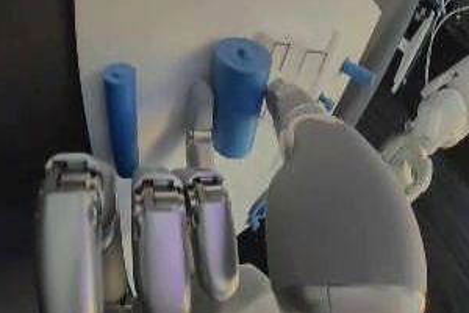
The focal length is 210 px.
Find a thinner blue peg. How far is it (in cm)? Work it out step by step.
Position in the image: (119, 121)
Edges: (119, 63), (121, 177)
Size in pixels = sqrt((121 - 119)^2 + (177 - 63)^2) = 114 px
True size: about 4.8 cm
Distance from the camera = focal length * true size / size in pixels = 210 * 4.8 / 114 = 8.8 cm
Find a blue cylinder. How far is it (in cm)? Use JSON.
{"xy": [239, 96], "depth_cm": 12.0}
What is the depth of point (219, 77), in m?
0.118
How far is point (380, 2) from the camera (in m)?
0.265
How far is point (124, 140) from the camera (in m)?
0.091
